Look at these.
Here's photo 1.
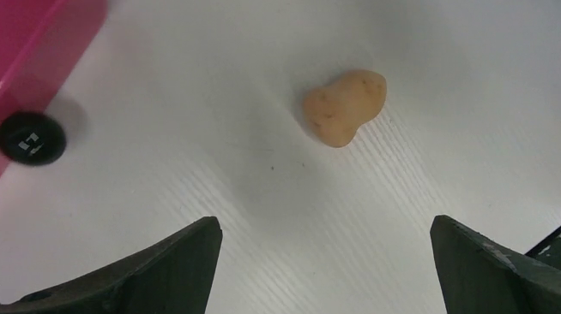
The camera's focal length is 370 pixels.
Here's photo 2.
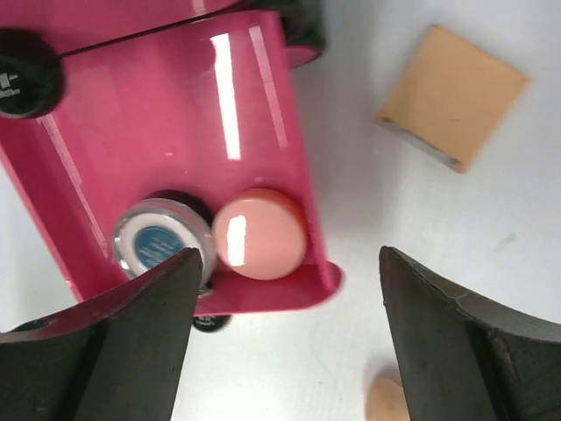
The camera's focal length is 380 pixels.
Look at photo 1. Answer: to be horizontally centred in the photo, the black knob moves right.
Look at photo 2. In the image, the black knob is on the left.
